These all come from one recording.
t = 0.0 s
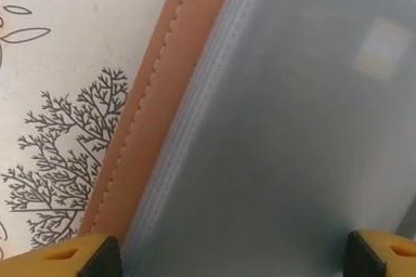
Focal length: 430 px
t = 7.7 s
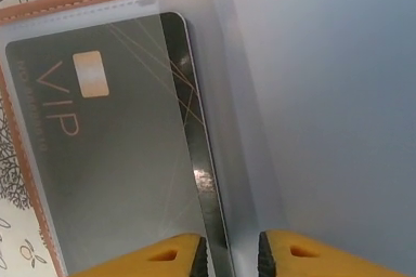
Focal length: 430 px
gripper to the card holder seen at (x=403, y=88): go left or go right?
right

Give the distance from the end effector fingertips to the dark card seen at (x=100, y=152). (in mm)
46

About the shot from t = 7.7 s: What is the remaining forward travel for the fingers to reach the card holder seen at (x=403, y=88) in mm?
6

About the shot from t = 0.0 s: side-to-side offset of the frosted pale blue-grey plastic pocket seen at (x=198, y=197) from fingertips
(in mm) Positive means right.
-8

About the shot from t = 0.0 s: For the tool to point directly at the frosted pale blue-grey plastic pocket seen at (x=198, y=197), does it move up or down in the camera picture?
up

